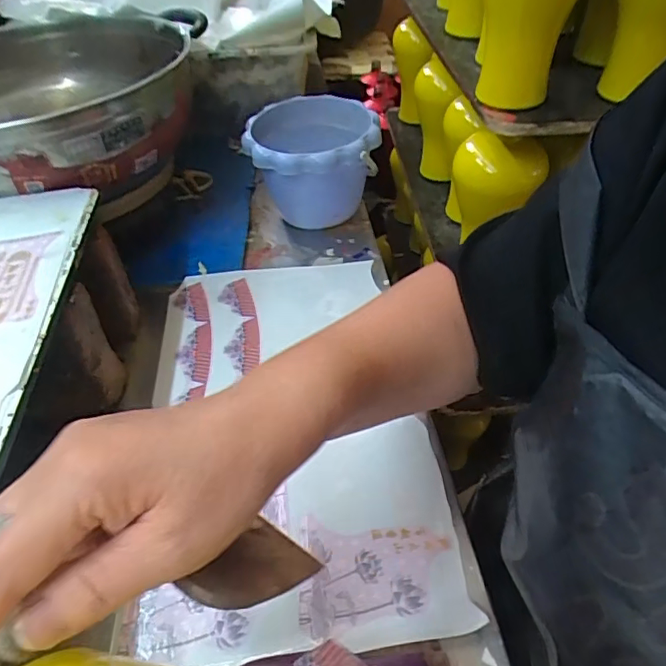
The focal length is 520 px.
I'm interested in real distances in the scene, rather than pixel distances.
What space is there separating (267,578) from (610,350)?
0.179m

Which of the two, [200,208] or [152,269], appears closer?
[152,269]

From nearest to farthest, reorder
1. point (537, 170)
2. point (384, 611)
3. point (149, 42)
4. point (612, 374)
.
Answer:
1. point (612, 374)
2. point (384, 611)
3. point (537, 170)
4. point (149, 42)

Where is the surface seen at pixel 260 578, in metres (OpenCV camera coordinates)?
(-0.031, 0.104, 0.221)

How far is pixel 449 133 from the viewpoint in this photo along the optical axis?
28.66 inches

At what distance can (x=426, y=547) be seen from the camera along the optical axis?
1.233ft

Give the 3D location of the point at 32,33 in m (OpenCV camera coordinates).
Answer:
(-0.352, -0.351, 0.615)

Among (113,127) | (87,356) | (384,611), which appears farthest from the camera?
(113,127)

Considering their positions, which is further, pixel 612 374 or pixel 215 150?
pixel 215 150

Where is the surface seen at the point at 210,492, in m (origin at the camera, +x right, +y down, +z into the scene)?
(-0.046, 0.060, 0.197)

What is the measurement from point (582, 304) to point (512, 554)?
0.469 ft

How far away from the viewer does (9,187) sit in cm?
47.8

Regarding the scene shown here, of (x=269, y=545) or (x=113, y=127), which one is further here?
(x=113, y=127)

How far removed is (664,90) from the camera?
22.8 centimetres

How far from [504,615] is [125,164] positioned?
508 mm

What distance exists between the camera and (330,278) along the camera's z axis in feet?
1.984

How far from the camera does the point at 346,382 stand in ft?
0.826

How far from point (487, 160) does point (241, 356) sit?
338 millimetres

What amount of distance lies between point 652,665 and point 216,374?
393 mm

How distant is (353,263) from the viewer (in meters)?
0.621

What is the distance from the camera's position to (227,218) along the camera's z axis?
0.704 meters

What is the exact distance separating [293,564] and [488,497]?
248mm

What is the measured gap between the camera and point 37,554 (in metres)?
0.177
